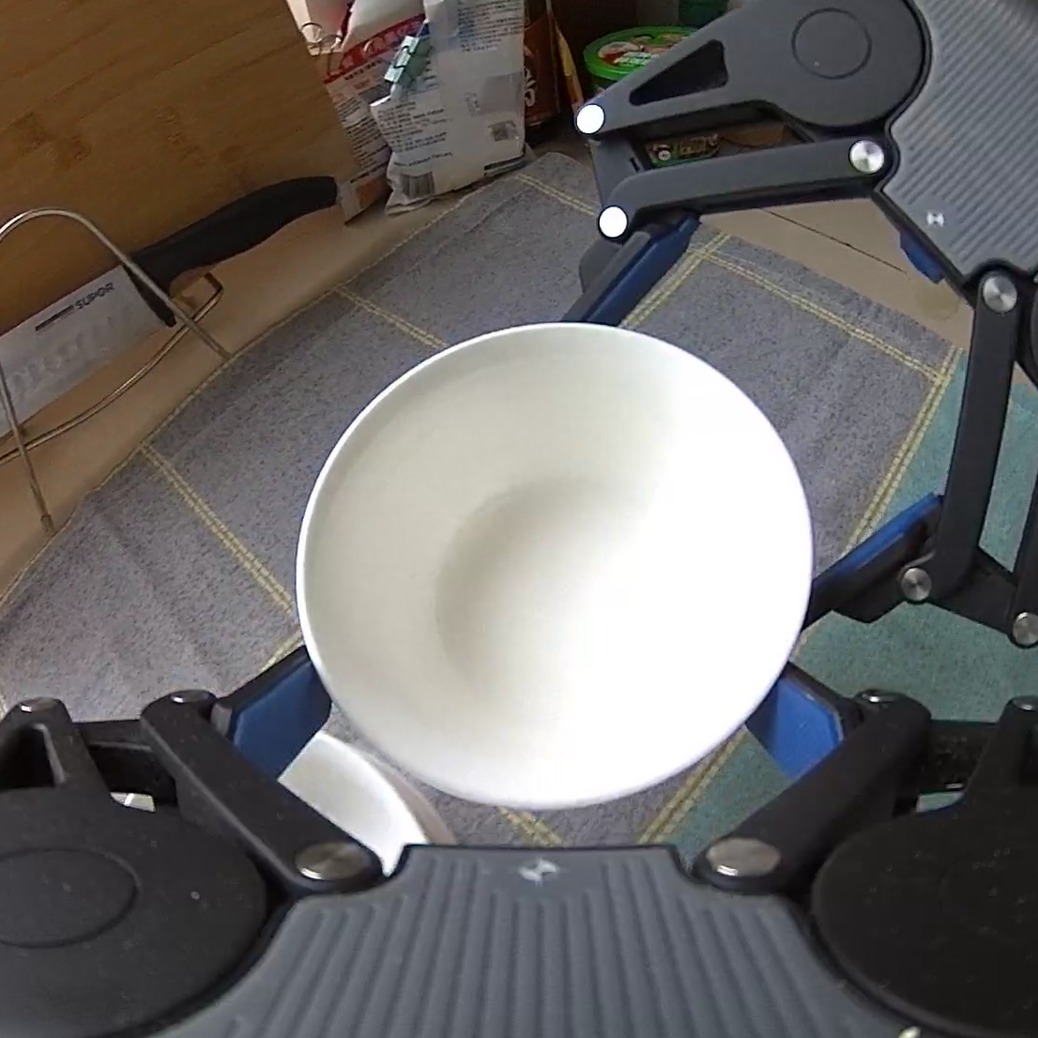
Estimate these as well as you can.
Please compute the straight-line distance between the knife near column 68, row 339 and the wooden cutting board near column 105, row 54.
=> 14.9 centimetres or so.
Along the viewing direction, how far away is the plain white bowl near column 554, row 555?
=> Around 17.3 centimetres.
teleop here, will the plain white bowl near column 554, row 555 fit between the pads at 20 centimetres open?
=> yes
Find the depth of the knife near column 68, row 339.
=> Roughly 28.5 centimetres.
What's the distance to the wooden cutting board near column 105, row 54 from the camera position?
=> Close to 25.1 centimetres.
